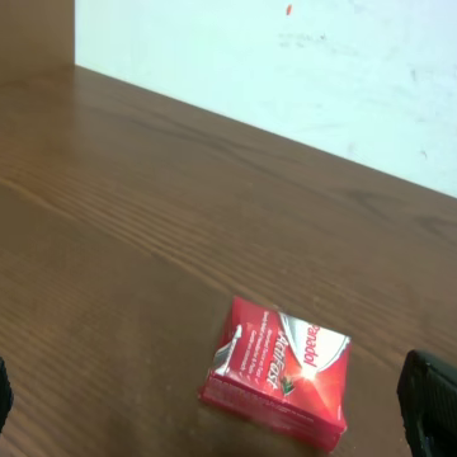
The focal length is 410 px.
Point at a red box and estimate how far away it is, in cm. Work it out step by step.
Location: (277, 373)
Edge pixels: (217, 349), (342, 395)
Apparent size = √((342 - 217)² + (395 - 349)²) = 133 px
True size ≈ 7.9 cm
Distance from the camera = focal length × true size / apparent size = 410 × 7.9 / 133 = 24.4 cm
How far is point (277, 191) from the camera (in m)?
0.486
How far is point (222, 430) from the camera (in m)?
0.250
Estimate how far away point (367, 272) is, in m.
0.394
